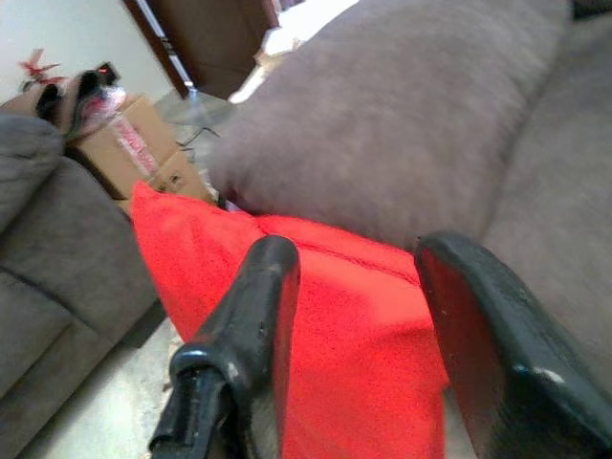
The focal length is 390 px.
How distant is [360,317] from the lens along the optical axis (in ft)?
0.810

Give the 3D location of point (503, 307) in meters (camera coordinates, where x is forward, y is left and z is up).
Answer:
(0.065, -0.034, -0.014)

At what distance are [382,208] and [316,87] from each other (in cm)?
12.9

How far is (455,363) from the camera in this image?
82mm

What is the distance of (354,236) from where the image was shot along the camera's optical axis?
283 millimetres

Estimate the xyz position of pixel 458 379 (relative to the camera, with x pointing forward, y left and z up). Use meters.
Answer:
(0.081, -0.032, -0.032)

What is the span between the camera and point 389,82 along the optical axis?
0.334 metres

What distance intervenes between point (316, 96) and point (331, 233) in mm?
130

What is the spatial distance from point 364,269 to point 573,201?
21.3 cm

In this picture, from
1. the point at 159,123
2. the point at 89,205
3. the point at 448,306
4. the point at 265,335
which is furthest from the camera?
the point at 159,123

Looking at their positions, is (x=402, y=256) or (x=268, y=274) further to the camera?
(x=402, y=256)

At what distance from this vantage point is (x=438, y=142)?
0.313 metres

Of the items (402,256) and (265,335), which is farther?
(402,256)

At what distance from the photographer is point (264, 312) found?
0.066 meters

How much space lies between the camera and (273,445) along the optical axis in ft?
0.214

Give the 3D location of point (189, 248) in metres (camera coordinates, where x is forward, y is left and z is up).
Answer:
(0.352, 0.105, -0.021)

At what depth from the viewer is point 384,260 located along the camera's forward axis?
0.835ft

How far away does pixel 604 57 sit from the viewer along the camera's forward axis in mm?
441

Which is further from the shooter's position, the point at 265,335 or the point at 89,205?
the point at 89,205

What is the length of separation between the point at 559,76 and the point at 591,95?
0.061 metres

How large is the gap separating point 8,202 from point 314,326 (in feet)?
2.161

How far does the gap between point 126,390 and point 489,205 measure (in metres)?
0.882

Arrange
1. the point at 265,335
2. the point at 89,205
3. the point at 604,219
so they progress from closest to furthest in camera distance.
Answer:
the point at 265,335, the point at 604,219, the point at 89,205
